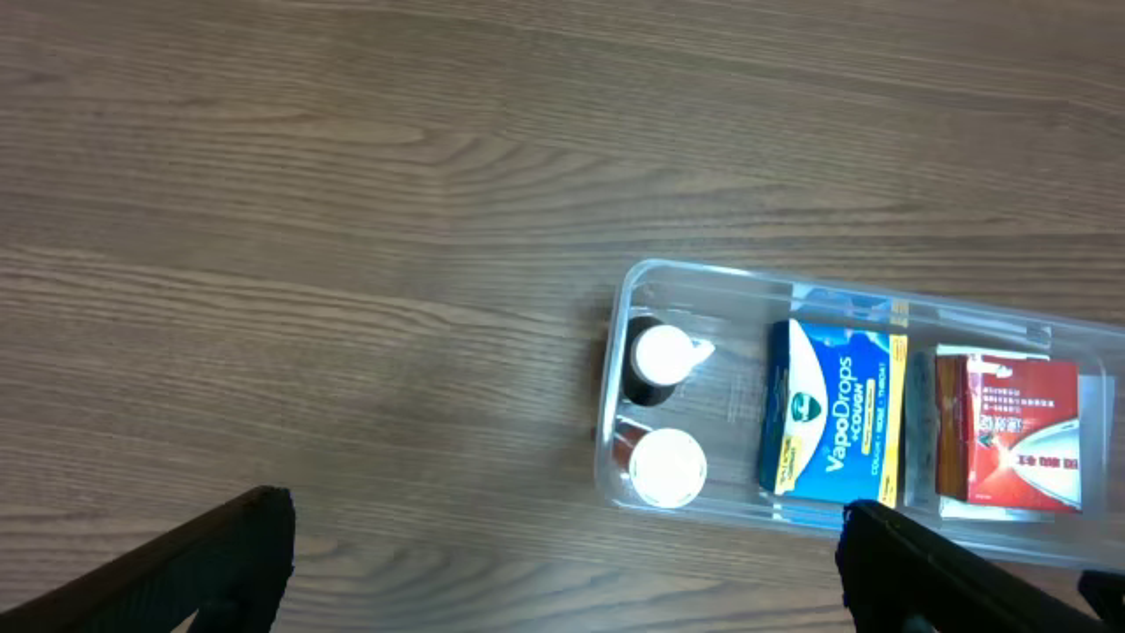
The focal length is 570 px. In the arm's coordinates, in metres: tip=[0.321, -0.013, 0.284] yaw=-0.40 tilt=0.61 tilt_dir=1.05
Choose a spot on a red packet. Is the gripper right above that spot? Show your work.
Red packet: at (1025, 473)
Where the gripper would land: (522, 429)
Offset right in the image ≈ 0.286 m
Offset up in the image ≈ -0.020 m
Image right, in the arm's axes = (cos(yaw), sin(yaw)) = (cos(-0.40), sin(-0.40)) = (0.921, -0.389)
Image up, in the arm's axes = (-sin(yaw), cos(yaw)) = (0.389, 0.921)
Move = offset right * image right + offset up * image up = 0.286 * (0.921, -0.389) + (-0.020) * (0.389, 0.921) = (0.256, -0.130) m
Target = tip + move = (0.321, -0.013) + (0.256, -0.130) = (0.577, -0.143) m
Distance to move = sqrt(0.256^2 + (-0.130)^2) = 0.287 m
Lined up (within 0.02 m)? 0.287 >= 0.02, so no
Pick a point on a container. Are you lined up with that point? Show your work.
Container: at (725, 305)
Where the gripper would land: (522, 429)
Offset right in the image ≈ 0.126 m
Offset up in the image ≈ 0.080 m
Image right, in the arm's axes = (cos(yaw), sin(yaw)) = (cos(-0.40), sin(-0.40)) = (0.921, -0.389)
Image up, in the arm's axes = (-sin(yaw), cos(yaw)) = (0.389, 0.921)
Move = offset right * image right + offset up * image up = 0.126 * (0.921, -0.389) + 0.080 * (0.389, 0.921) = (0.147, 0.025) m
Target = tip + move = (0.321, -0.013) + (0.147, 0.025) = (0.468, 0.012) m
Distance to move = sqrt(0.147^2 + 0.025^2) = 0.149 m
Lined up (within 0.02 m)? 0.149 >= 0.02, so no
